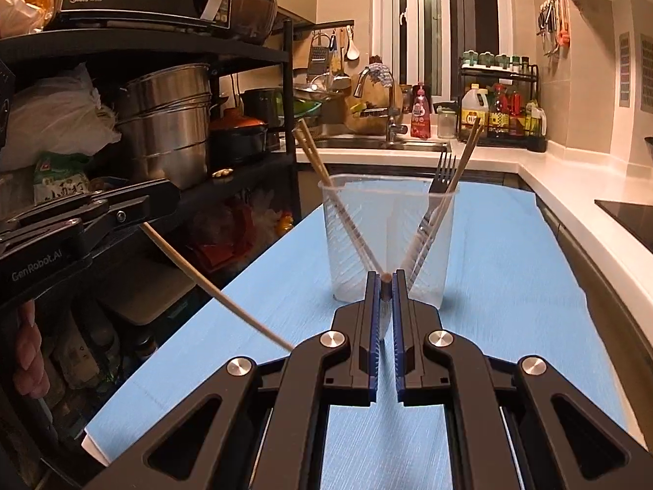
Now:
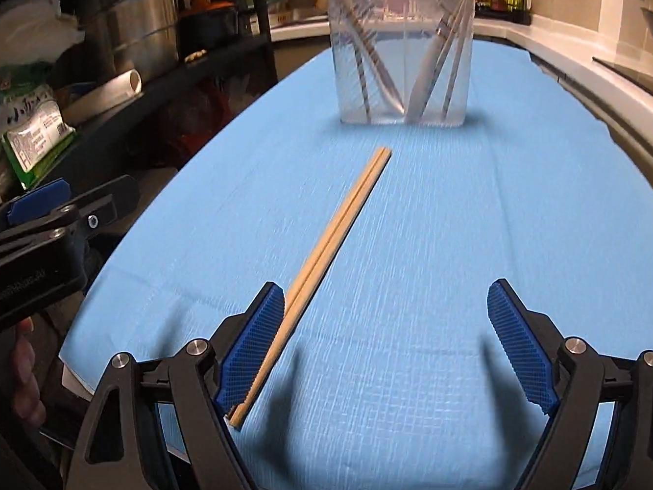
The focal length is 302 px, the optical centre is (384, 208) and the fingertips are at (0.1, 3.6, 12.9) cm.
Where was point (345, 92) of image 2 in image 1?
[337, 265]
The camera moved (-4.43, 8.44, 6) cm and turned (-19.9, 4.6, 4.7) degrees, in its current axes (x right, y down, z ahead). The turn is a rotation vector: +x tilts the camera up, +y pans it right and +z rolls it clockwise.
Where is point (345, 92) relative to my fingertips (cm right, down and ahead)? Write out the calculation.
Same point in image 1: (337, 265)
Lens distortion: too large to triangulate
Depth by eye ≈ 30.7 cm
Right of the camera ≈ -4.3 cm
Down from the camera ≈ -12.5 cm
Offset = (right, down, depth) - fingertips = (-4.3, -12.5, 30.7) - (0.1, 3.6, 12.9) = (-4.4, -16.1, 17.8) cm
Between the fingers? no
